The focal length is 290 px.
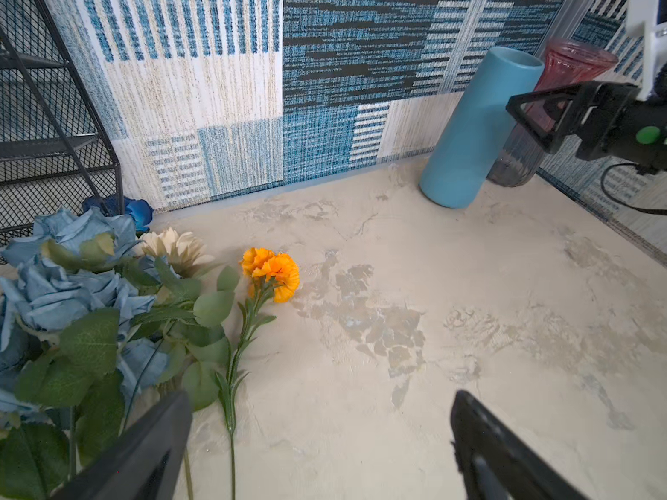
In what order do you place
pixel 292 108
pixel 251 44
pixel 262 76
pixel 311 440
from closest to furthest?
1. pixel 311 440
2. pixel 251 44
3. pixel 262 76
4. pixel 292 108

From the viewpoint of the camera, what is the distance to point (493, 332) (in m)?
0.383

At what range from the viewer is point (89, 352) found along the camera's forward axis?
0.529 ft

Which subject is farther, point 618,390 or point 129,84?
point 618,390

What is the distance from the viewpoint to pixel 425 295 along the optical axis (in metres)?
0.401

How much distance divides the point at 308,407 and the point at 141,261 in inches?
8.37

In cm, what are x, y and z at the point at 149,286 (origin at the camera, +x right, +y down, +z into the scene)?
(-16.3, 3.0, 24.5)

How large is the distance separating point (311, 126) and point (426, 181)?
222mm

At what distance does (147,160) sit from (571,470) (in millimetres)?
595

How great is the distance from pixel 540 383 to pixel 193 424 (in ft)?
1.254

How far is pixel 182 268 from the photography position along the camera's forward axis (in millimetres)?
331

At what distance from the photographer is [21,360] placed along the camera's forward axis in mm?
188

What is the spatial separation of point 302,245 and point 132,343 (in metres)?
0.238

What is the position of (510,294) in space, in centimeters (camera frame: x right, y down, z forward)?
(25.1, 5.8, 42.5)

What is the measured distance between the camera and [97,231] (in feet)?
0.743

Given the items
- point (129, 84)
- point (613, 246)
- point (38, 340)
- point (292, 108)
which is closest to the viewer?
point (38, 340)

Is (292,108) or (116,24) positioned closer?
(116,24)

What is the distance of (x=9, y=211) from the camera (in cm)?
33.1

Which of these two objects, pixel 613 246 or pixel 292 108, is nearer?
pixel 292 108

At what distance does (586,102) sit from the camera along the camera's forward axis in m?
0.291

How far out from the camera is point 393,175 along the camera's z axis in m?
0.563

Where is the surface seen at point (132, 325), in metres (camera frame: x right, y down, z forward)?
(-0.152, 0.053, 0.211)

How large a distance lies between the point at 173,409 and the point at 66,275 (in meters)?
0.162
